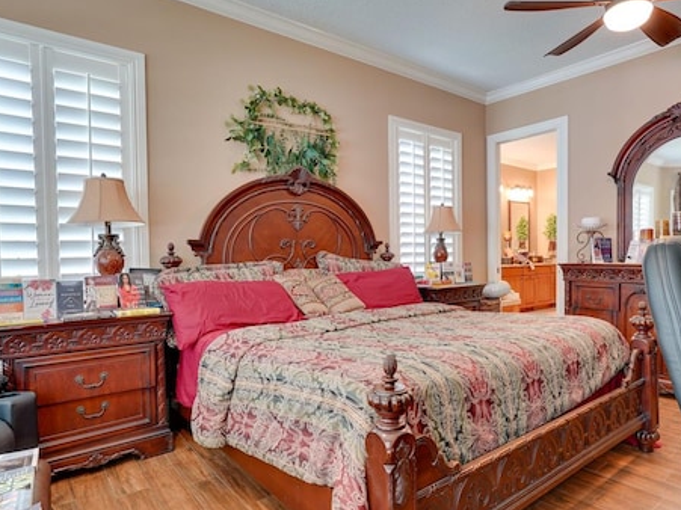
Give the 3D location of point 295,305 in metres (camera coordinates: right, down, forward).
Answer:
(-0.30, 0.35, 2.99)

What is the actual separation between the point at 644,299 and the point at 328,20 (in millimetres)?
3566

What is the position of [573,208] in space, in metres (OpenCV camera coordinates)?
(2.54, -0.50, 4.51)

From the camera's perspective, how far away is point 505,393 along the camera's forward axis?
5.62ft

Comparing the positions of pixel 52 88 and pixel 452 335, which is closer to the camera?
pixel 452 335

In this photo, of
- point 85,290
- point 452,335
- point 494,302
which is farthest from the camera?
point 494,302

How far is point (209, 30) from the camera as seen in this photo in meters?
3.46

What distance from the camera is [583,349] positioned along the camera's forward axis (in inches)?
83.2

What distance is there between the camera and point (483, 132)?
5409 mm

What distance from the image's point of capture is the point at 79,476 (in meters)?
2.45

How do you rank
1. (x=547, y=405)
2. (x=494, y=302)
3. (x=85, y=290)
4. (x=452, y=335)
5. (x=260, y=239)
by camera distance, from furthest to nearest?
(x=494, y=302) → (x=260, y=239) → (x=85, y=290) → (x=452, y=335) → (x=547, y=405)

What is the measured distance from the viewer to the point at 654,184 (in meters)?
3.90

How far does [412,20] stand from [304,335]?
284 cm

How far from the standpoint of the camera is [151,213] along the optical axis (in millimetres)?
3212

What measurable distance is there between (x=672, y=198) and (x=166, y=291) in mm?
4349

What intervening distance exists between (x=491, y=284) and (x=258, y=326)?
2933 millimetres

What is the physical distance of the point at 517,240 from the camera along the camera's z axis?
8.46m

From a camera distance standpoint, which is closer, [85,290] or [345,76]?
[85,290]

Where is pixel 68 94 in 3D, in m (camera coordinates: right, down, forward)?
(-1.70, -1.01, 2.93)

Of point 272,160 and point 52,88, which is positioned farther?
point 272,160

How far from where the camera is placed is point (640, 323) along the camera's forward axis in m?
2.44

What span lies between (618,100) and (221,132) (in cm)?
379

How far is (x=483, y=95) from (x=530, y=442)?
15.3 feet
